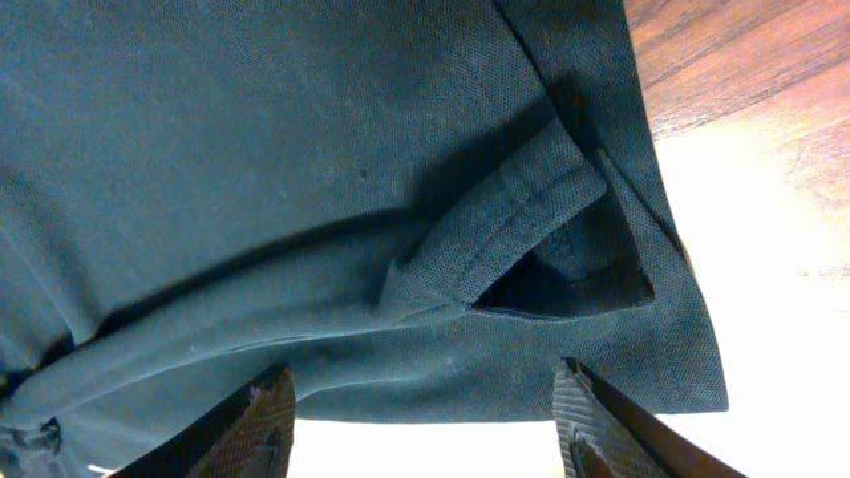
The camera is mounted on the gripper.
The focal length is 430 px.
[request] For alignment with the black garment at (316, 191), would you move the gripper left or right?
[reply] left
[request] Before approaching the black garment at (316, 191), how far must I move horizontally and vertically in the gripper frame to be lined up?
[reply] left 3.9 cm; up 2.1 cm
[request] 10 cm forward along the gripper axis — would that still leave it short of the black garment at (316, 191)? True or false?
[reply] false
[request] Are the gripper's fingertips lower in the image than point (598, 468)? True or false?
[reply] false
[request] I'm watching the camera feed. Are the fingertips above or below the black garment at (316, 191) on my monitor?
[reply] below
